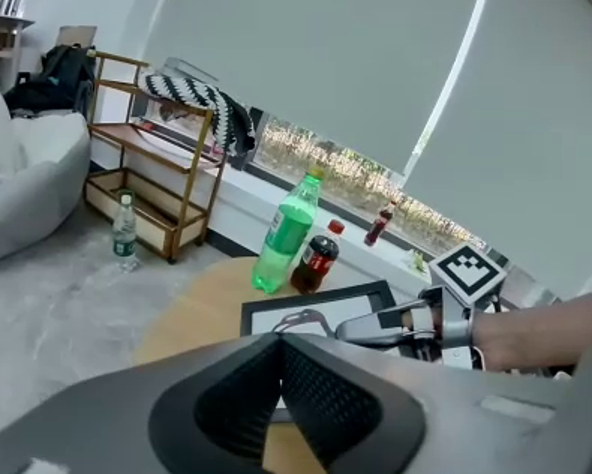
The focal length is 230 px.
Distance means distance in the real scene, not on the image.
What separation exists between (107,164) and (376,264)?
1783mm

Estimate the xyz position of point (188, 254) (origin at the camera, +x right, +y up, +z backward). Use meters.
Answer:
(-0.554, -0.093, -1.090)

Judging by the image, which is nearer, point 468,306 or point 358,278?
point 468,306

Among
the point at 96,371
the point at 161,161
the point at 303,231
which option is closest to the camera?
the point at 303,231

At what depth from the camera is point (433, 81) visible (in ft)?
2.813

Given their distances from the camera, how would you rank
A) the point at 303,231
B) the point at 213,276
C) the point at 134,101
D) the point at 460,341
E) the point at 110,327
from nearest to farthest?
the point at 460,341
the point at 303,231
the point at 213,276
the point at 110,327
the point at 134,101

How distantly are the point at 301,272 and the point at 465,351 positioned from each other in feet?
1.000

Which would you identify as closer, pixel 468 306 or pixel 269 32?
pixel 468 306

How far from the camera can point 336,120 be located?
1028 mm

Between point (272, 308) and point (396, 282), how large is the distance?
96.5cm

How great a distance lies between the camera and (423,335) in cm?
21.0

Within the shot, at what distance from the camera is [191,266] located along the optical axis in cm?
103.7

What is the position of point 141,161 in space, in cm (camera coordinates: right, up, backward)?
(-91.9, 44.9, -113.7)

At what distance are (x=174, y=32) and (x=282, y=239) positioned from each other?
62.05 inches

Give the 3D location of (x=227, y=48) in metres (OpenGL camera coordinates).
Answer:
(-0.367, 1.032, -0.976)

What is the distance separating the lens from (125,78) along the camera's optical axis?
1047 mm

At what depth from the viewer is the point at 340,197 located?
51.40 inches

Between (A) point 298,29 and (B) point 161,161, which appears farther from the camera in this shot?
(A) point 298,29

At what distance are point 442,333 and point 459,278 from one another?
60mm

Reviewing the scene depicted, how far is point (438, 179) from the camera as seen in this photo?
1022 millimetres

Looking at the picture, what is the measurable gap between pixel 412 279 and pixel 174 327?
107.5 cm

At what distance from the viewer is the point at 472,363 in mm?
181

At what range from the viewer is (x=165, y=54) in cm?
103.4
